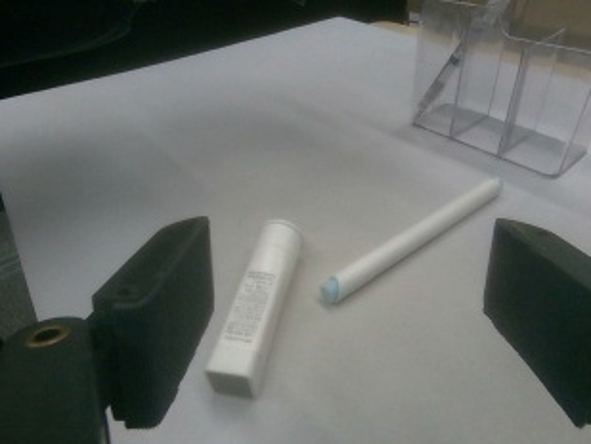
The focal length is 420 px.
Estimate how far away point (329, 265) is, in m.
0.233
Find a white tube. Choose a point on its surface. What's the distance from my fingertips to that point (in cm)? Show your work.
Where the fingertips would meet: pixel (344, 238), depth ~ 11.2 cm
White tube: pixel (255, 305), depth ~ 18.4 cm
Forward = object depth - fingertip depth = 18.4 - 11.2 = 7.2 cm
Right of the fingertips ~ -3.4 cm
Down from the fingertips ~ 3.4 cm
Distance = sqrt(forward**2 + right**2 + down**2) = sqrt(7.2**2 + (-3.4)**2 + 3.4**2) = 8.7 cm
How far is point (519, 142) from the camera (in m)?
0.293
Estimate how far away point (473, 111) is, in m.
0.308
